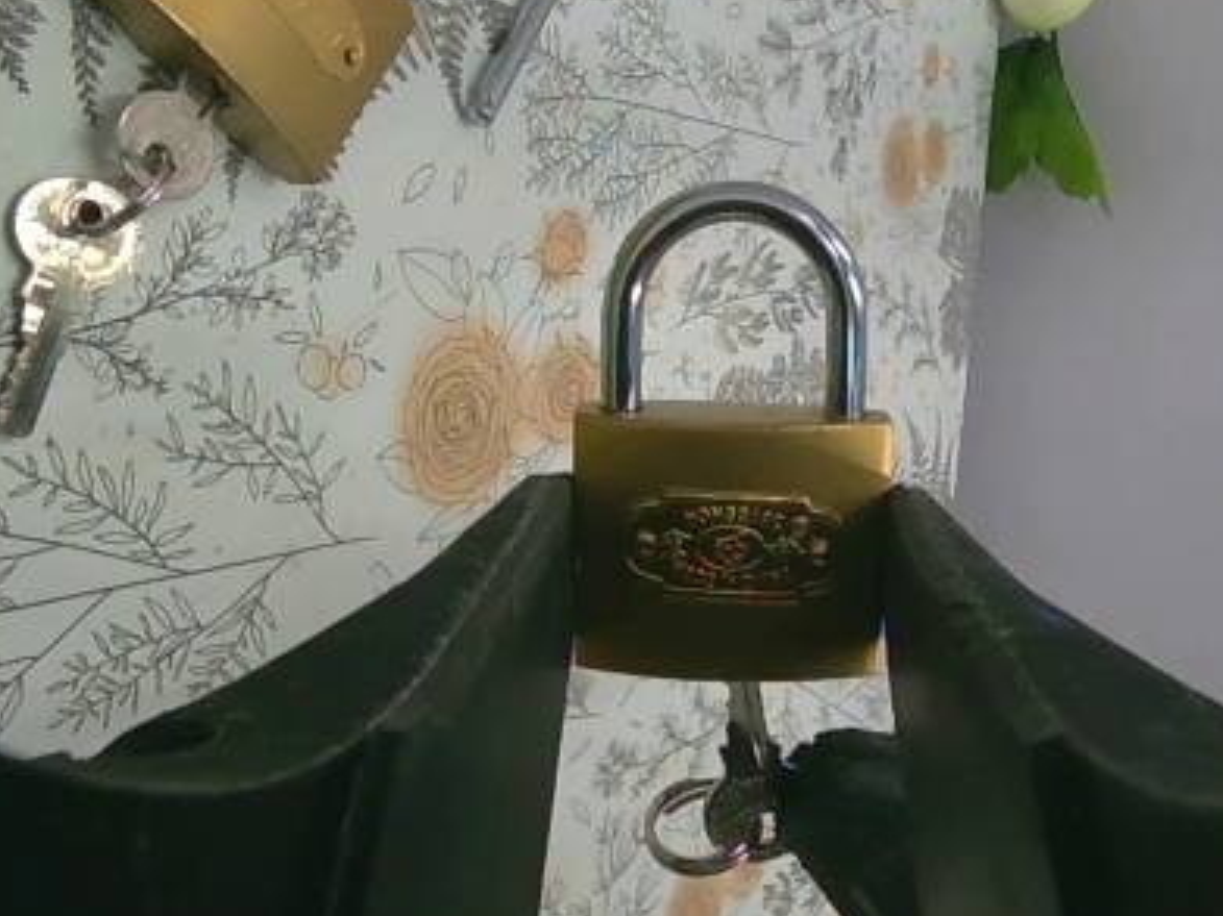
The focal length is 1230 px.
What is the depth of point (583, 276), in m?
0.34
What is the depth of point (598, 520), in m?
0.14
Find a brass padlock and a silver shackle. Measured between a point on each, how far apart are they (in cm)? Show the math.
Brass padlock: at (724, 514), depth ≈ 13.7 cm
Silver shackle: at (774, 207), depth ≈ 14.0 cm
Gap in the image plane ≈ 3.5 cm
Depth gap = 14.0 − 13.7 = 0.3 cm
Straight-line distance = √(gap in the image plane² + depth gap²) = √(3.5² + 0.3²) = 3.5 cm
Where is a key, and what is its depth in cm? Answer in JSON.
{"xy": [70, 264], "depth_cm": 20.5}
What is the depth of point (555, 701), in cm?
8.2
